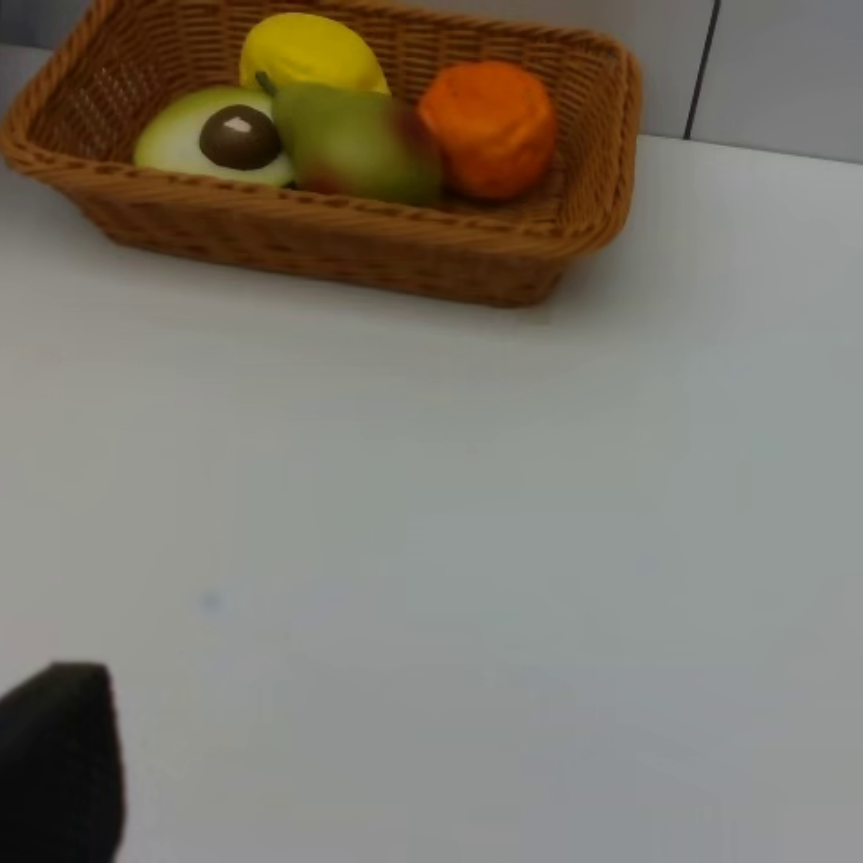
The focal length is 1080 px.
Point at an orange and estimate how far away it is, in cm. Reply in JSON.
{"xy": [491, 117], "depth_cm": 54.9}
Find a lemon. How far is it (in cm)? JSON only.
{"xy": [299, 49], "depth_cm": 56.0}
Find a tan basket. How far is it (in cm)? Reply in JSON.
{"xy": [135, 54], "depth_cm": 60.2}
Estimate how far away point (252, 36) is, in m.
0.570
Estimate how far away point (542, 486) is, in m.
0.477
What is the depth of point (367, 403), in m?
0.503
